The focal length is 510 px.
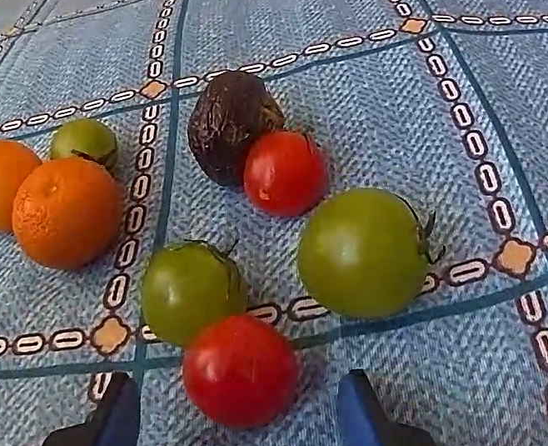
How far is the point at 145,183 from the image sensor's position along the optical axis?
0.647 feet

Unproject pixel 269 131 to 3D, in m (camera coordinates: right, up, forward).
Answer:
(-0.001, 0.030, 0.168)

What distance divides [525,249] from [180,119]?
0.492ft

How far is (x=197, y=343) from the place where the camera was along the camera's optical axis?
122mm

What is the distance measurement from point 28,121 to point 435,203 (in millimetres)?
201

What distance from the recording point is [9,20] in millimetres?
352

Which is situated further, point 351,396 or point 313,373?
point 313,373

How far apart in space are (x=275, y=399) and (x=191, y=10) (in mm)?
242

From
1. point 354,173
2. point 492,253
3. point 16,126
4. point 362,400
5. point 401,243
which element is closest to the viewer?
point 362,400

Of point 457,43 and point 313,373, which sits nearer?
point 313,373

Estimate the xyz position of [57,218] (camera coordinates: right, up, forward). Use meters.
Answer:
(-0.070, 0.002, 0.155)

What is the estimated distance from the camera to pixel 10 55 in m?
0.298

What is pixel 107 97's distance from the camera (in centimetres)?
24.1

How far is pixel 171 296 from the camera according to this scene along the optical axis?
13.3 centimetres

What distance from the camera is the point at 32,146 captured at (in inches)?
9.02

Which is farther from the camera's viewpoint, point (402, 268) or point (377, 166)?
point (377, 166)

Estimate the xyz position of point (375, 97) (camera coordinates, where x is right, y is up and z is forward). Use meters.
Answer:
(0.041, 0.051, 0.202)

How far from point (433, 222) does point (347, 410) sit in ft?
0.246

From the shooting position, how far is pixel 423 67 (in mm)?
207

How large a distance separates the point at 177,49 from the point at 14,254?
13.5 cm

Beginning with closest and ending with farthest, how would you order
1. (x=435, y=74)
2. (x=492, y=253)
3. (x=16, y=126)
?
(x=492, y=253) → (x=435, y=74) → (x=16, y=126)

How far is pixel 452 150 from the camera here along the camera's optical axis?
0.581 feet

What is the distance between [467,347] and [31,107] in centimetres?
23.9
